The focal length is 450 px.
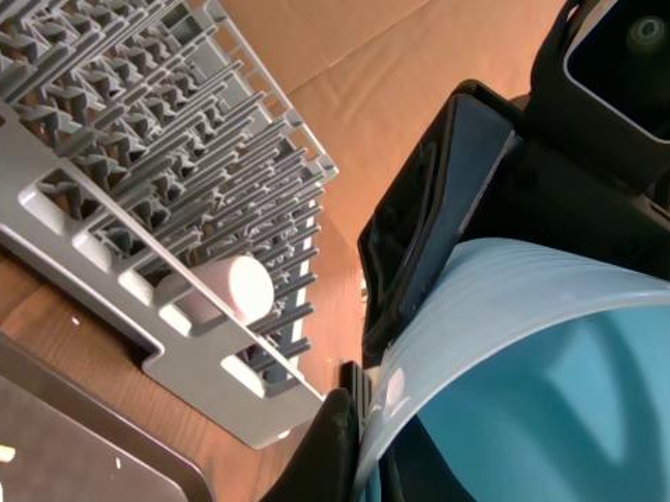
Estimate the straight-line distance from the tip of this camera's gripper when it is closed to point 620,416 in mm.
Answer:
62

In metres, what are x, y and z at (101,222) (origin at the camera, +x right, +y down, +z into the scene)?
(-0.158, -0.019, 0.319)

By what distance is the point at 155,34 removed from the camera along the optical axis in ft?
2.089

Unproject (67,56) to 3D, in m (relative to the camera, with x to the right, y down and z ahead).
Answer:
(-0.233, -0.171, 0.411)

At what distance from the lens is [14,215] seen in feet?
0.998

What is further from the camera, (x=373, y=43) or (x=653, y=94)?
(x=373, y=43)

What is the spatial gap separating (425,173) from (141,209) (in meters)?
0.386

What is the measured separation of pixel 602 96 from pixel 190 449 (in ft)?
1.306

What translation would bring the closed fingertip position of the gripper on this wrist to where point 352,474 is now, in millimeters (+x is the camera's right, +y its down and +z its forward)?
(-3, 0, -26)

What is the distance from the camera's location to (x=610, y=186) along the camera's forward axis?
0.464ft

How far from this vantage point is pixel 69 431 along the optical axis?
0.314 meters

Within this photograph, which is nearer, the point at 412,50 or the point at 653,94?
the point at 653,94

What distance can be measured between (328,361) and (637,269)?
0.571 meters

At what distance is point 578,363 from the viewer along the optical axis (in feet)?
0.348

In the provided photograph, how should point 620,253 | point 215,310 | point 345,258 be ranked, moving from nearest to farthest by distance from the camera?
point 620,253 → point 215,310 → point 345,258

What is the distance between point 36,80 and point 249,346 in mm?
278

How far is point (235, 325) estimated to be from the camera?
0.364m

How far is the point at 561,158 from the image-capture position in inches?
5.68

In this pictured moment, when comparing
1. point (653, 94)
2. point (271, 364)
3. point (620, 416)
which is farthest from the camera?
point (271, 364)

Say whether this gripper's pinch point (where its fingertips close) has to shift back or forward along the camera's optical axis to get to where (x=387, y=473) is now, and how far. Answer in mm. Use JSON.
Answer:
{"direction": "back", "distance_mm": 32}

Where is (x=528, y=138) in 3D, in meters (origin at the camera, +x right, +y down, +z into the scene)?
(0.065, -0.038, 0.148)

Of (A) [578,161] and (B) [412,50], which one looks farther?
(B) [412,50]

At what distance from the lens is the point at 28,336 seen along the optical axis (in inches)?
12.79

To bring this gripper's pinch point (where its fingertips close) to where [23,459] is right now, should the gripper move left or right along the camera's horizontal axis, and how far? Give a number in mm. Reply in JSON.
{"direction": "left", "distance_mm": 193}

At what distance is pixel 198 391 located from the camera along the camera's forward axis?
407 mm

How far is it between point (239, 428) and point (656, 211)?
0.400m

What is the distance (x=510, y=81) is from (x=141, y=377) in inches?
29.33
